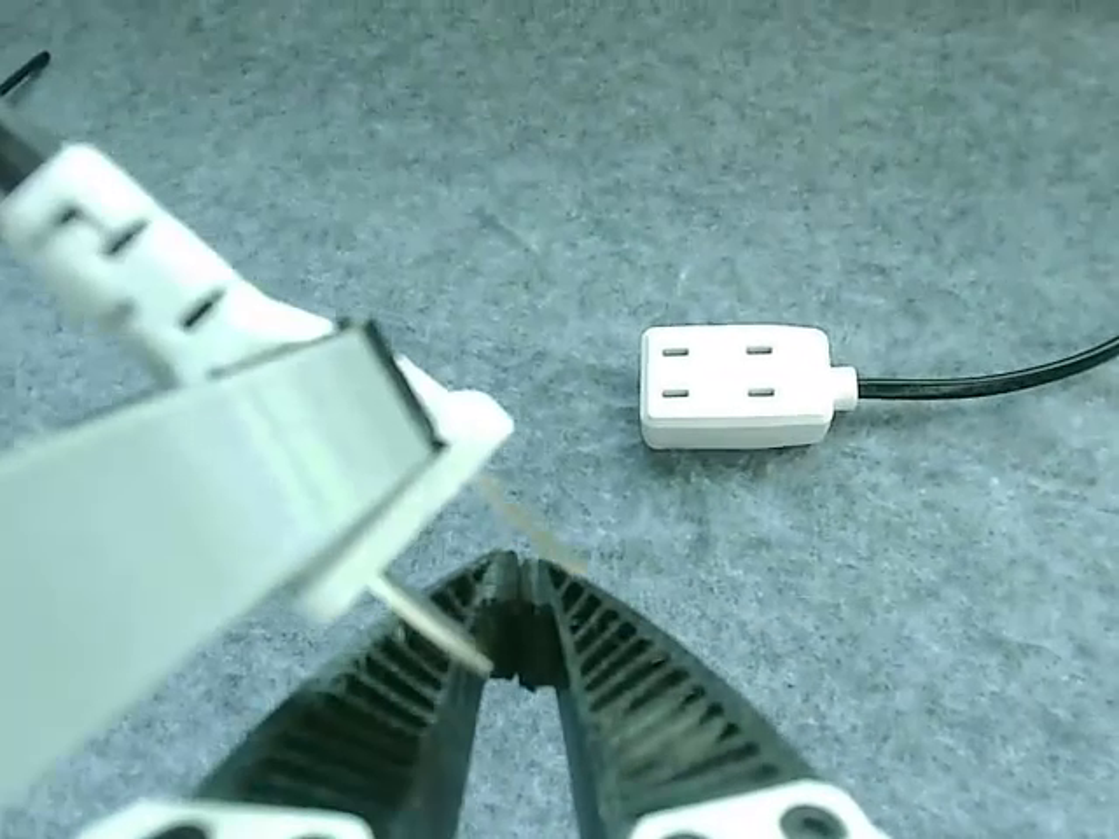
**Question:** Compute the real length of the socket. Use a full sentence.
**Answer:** Taking its longest dimension, the socket measures about 57 millimeters.

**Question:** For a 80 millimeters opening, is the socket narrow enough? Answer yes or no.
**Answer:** yes

